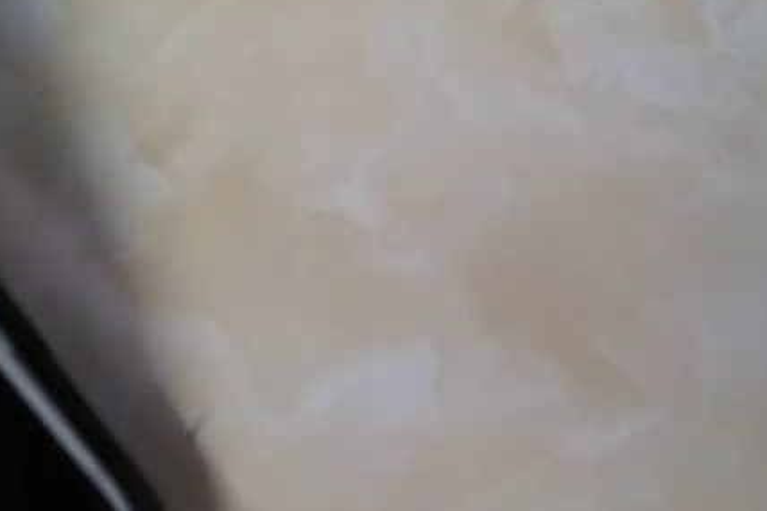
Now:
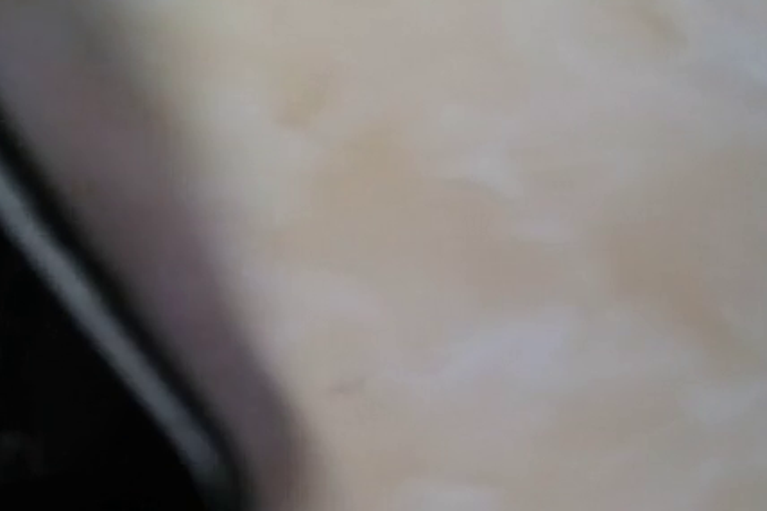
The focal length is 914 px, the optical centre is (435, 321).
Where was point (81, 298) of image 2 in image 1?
moved
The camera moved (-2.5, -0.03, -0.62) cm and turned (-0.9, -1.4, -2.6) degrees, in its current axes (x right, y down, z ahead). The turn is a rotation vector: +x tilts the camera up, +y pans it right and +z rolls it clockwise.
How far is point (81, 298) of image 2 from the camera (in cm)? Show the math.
In image 1: it moved, so can't triangulate
Depth by eye ≈ 10.9 cm
